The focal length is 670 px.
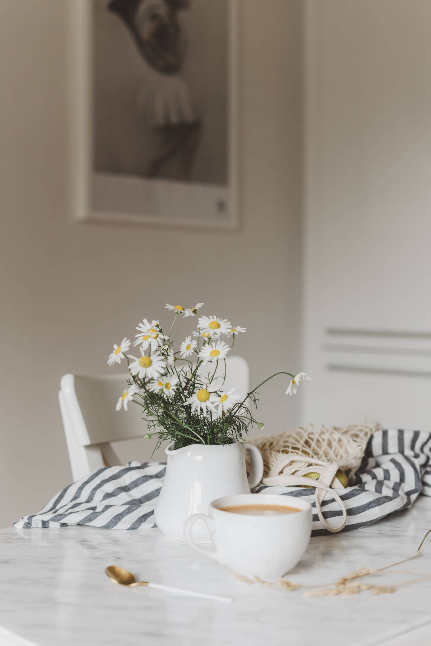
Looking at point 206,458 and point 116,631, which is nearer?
point 116,631

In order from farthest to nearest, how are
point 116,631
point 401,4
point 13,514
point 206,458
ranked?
point 401,4 → point 13,514 → point 206,458 → point 116,631

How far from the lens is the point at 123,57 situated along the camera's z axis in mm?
1912

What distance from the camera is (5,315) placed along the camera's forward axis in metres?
1.72

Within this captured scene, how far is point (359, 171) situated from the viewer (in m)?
2.30

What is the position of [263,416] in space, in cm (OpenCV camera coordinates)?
(17, 32, 231)

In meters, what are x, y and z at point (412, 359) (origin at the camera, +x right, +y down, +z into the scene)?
(0.63, 0.12, 2.15)

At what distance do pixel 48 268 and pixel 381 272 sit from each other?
1.09 m

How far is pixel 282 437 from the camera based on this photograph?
943mm

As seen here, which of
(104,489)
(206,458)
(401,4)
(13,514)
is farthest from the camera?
(401,4)

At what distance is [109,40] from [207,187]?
0.51 meters

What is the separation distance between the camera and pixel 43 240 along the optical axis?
1.78 m

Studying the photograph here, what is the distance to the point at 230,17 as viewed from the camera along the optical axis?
2.16 m

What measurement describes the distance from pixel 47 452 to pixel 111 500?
101 centimetres

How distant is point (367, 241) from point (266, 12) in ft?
2.81

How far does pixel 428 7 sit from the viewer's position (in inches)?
81.4

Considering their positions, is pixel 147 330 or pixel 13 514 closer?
pixel 147 330

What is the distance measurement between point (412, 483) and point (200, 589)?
1.41 feet

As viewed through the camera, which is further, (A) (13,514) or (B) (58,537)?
(A) (13,514)

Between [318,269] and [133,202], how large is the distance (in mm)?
788

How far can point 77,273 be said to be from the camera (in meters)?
1.86

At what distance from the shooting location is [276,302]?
93.4 inches

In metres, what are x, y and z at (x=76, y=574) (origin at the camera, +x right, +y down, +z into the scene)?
(-0.13, 0.24, 0.65)
